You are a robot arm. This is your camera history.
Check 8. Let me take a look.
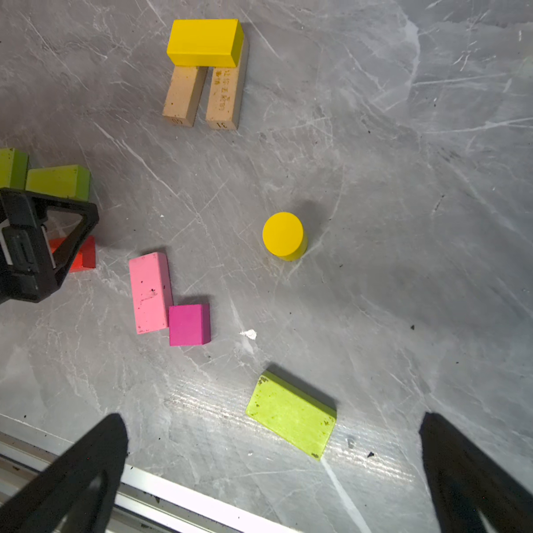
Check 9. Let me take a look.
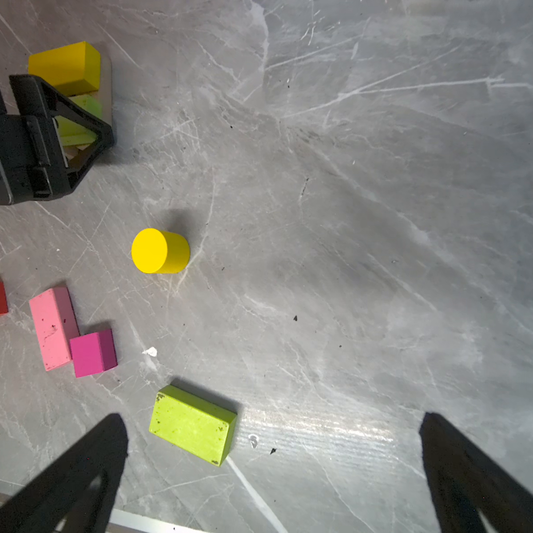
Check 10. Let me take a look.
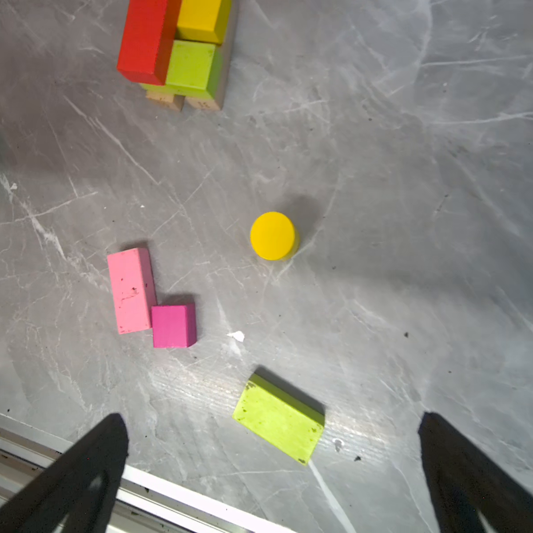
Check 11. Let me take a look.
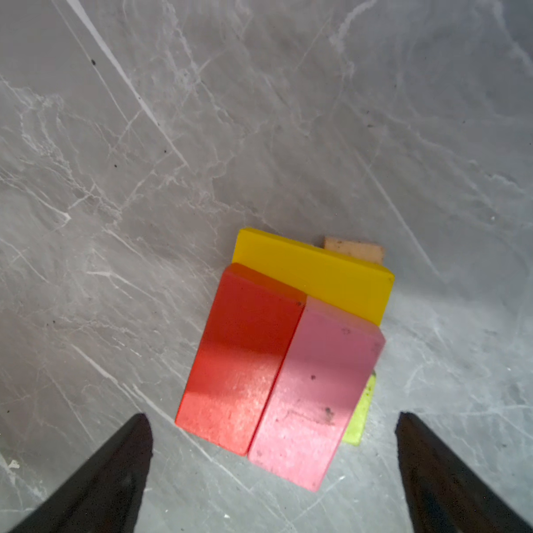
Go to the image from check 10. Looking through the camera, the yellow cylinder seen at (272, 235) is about 19.6 centimeters away.
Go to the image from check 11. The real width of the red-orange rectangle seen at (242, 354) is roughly 2.9 centimeters.
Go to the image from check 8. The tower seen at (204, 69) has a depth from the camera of 27.2 centimeters.
